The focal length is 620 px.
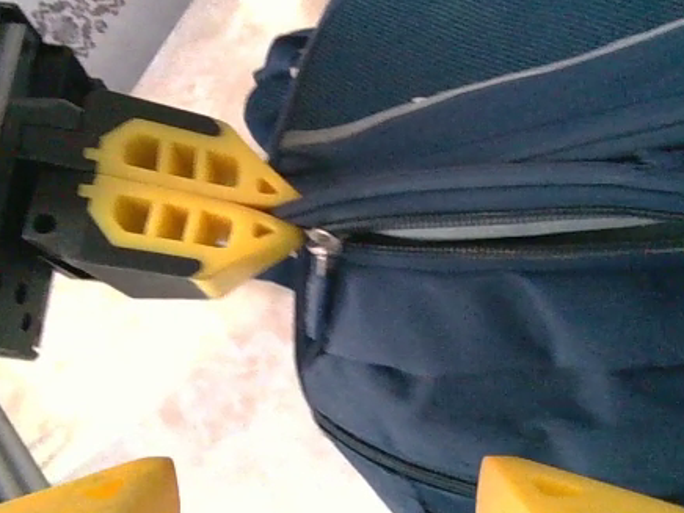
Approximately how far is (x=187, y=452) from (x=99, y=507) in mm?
326

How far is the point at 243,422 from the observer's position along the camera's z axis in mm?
365

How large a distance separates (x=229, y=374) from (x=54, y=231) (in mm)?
230

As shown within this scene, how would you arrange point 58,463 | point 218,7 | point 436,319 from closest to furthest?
1. point 436,319
2. point 58,463
3. point 218,7

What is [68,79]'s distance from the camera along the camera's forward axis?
20.1 cm

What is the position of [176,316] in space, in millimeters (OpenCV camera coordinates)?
(-120, 43, 445)

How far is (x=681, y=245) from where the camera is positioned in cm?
15.3

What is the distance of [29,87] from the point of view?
0.614 feet

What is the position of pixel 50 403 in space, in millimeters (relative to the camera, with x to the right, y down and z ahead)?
(-232, 117, 483)

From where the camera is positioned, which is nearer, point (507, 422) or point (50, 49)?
point (507, 422)

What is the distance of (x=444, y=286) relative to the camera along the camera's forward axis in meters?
0.177

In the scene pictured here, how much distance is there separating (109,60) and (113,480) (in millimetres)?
704

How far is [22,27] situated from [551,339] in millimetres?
177

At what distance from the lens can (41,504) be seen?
0.240ft

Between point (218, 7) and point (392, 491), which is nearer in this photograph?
point (392, 491)

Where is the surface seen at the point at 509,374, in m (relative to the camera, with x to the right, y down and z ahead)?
(0.045, 0.032, 0.167)

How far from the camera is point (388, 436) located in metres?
0.188

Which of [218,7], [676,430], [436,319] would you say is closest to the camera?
[676,430]

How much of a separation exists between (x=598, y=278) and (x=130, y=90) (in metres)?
0.672

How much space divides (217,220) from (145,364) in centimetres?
28.7

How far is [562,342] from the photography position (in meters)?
0.160

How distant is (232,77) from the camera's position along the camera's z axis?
0.549 metres
